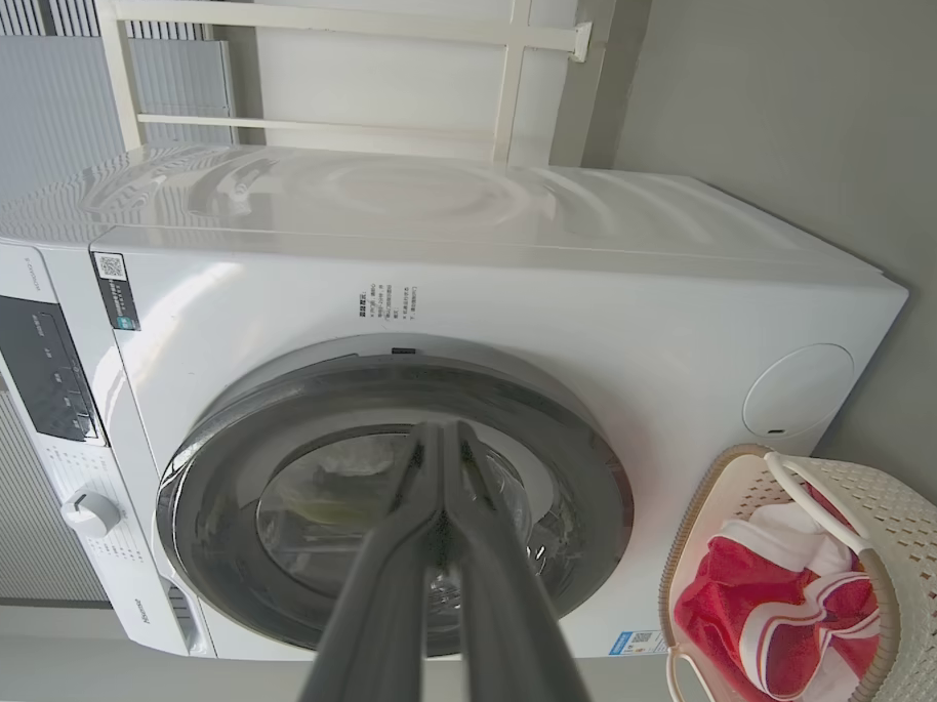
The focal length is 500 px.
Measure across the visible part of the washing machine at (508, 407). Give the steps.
Physical size ≈ 75.3 cm
Edge pixels: (13, 398), (833, 414)
Apparent size = √((833 − 13)² + (414 − 398)²) = 820 px
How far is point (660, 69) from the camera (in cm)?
80.5
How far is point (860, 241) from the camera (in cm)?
45.0
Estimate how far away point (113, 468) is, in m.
0.49
